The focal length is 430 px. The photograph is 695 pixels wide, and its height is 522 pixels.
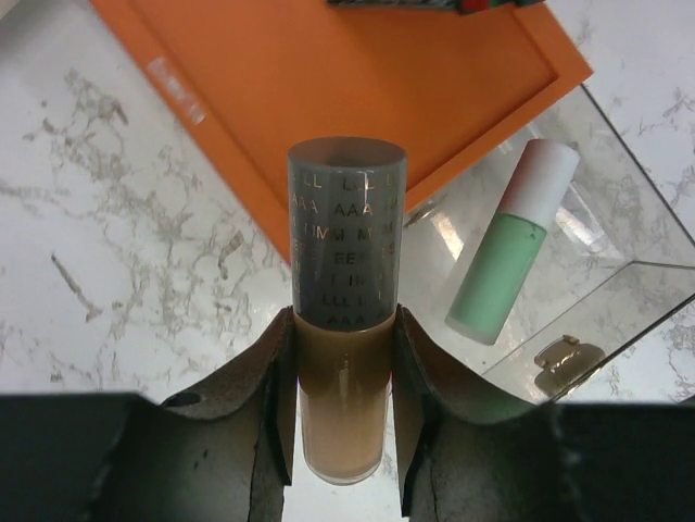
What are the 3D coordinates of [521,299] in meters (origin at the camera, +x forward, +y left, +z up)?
(0.343, -0.136, -0.030)

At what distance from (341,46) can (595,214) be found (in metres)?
0.256

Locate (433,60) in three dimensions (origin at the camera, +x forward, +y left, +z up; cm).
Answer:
(19.0, -3.6, 9.1)

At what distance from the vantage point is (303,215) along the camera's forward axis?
0.359 feet

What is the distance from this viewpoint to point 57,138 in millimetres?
335

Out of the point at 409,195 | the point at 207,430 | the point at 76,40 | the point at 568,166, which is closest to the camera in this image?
the point at 207,430

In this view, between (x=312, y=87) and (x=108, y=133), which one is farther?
(x=108, y=133)

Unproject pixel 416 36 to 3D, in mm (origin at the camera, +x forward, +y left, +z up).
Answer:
(190, -28, 101)

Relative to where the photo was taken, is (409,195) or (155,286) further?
(155,286)

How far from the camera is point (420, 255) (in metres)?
0.341

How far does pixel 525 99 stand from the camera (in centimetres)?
19.0

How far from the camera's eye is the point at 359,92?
191mm

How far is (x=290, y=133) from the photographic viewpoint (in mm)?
192

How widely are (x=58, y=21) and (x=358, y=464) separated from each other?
39.4 centimetres

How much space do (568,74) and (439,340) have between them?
21.8 centimetres

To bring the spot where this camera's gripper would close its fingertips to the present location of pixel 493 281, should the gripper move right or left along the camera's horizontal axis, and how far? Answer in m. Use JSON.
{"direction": "right", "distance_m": 0.078}

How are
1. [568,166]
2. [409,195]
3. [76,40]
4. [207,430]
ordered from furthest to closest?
[76,40] > [568,166] > [409,195] > [207,430]

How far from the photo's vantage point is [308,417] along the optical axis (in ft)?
0.449

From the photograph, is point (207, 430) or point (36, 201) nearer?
point (207, 430)

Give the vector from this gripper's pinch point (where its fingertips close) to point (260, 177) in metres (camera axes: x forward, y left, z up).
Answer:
(0.041, 0.040, 0.056)

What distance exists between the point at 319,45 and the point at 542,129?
22.0 cm

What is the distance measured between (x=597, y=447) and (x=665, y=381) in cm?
40.6

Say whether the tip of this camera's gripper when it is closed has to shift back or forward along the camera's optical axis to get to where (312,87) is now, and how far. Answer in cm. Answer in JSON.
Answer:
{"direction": "forward", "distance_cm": 4.2}

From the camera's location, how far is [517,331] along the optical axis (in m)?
0.345

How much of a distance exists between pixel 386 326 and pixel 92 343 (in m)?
0.316

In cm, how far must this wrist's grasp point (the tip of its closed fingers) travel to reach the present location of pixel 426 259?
20.2

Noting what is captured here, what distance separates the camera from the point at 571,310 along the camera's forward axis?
0.343 metres
